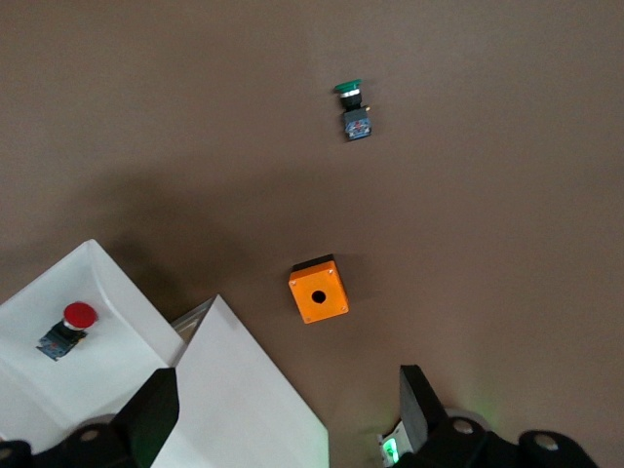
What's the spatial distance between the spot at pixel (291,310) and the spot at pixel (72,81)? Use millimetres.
498
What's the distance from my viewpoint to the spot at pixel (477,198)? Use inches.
22.8
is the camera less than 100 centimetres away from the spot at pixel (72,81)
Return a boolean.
True
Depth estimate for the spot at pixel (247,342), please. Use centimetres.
65.0
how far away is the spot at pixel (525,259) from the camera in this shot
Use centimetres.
60.6
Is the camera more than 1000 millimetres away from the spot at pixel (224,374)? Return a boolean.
False
